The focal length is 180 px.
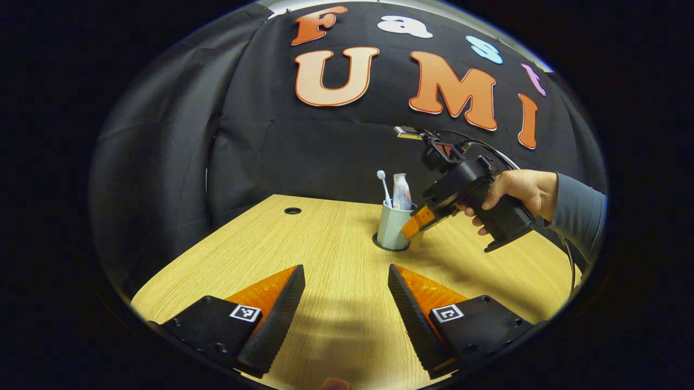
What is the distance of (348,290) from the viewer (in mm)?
258

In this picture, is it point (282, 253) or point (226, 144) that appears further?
point (226, 144)

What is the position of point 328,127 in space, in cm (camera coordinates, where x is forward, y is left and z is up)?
(56.3, 6.5, 29.3)

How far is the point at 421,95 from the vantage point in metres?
0.47

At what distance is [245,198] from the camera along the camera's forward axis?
2.051 feet

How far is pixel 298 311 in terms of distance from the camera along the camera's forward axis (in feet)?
0.66

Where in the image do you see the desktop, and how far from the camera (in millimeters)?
(326, 254), 351 millimeters

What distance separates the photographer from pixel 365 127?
55.0 centimetres

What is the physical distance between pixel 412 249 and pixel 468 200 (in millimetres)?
218

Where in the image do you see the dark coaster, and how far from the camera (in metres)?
(378, 245), 0.399 metres

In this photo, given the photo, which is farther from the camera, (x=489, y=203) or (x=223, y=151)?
(x=223, y=151)

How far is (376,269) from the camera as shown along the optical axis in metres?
0.32

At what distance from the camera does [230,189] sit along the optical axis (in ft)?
1.87

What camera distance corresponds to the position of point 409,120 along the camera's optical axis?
1.707ft

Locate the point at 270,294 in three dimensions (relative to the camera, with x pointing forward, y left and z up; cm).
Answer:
(9.1, 5.1, -7.1)

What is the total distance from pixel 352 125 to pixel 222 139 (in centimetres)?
49.1

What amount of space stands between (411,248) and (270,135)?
0.65 metres

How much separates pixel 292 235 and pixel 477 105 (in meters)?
0.83

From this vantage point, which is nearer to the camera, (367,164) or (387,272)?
(387,272)
